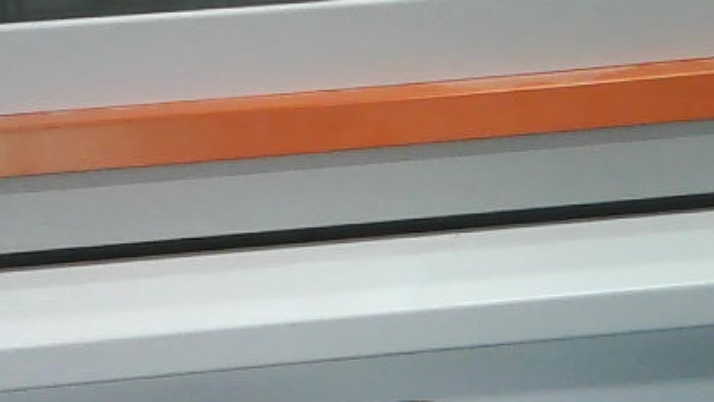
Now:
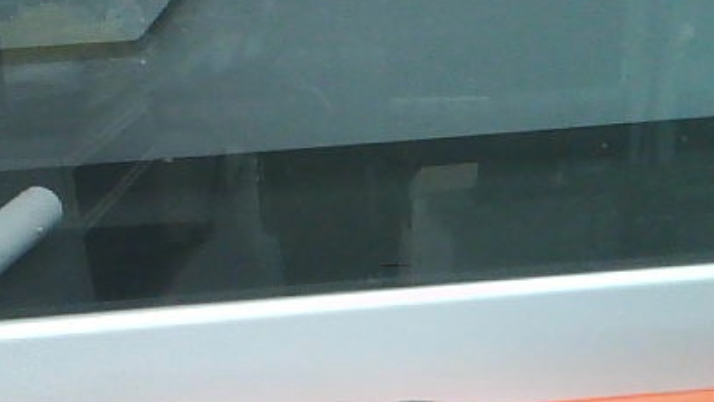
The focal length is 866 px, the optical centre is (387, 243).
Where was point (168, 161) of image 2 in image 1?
hidden
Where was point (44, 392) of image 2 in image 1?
[154, 64]
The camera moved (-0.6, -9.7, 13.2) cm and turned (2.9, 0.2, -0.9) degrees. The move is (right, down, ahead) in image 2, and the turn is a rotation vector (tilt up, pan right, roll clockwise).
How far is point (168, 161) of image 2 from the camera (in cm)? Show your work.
Same point in image 1: hidden, so can't triangulate
Depth by eye ≈ 93.9 cm
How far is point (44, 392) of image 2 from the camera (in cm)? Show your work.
Same point in image 1: (154, 64)
Lens distortion: small
Without the rotation = (154, 64) rotated by (-2.9, -0.2, 0.9) degrees = (155, 106)
Disparity in y = 106 - 392 = -286 px
Pixels from centre = 106 - 243 = -137 px
Depth = (focal length * move down - pixels from centre * move ahead) / disparity = (866 * (-9.7) - (-137) * 13.2) / (-286) = (-8400.2 - (-1808.4)) / (-286) = -6591.8 / (-286) = 23.0 cm
